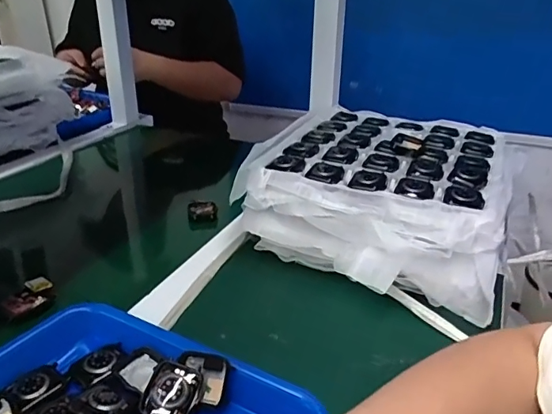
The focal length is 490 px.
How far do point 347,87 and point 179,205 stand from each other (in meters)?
0.52

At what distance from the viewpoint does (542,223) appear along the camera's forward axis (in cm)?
117.6

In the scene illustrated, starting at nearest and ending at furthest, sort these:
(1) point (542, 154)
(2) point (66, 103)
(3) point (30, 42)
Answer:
1. (2) point (66, 103)
2. (1) point (542, 154)
3. (3) point (30, 42)

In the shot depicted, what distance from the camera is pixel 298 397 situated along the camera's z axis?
1.118 ft

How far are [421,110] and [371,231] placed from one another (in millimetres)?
736

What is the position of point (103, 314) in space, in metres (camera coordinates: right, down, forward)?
(-0.147, 0.092, 0.419)

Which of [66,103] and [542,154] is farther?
[542,154]

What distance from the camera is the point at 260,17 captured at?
1.10m

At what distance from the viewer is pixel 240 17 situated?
3.801ft

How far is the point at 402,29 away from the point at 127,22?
539mm

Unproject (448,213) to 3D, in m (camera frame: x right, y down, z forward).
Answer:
(0.163, 0.006, 0.463)

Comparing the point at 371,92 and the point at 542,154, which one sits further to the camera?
the point at 371,92

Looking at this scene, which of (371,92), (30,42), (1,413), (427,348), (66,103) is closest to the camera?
(1,413)

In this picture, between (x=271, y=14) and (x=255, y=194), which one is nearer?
(x=255, y=194)

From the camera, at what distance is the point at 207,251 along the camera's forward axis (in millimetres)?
563

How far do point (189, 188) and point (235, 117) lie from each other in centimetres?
26.7

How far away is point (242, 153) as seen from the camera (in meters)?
1.34

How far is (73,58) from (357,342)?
3.261 ft

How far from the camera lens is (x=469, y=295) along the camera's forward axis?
45.9 centimetres

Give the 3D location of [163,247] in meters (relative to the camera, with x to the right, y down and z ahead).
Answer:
(-0.287, 0.104, 1.245)

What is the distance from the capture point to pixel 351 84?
46.07 inches

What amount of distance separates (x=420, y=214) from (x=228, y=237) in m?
0.21

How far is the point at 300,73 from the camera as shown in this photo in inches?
45.54
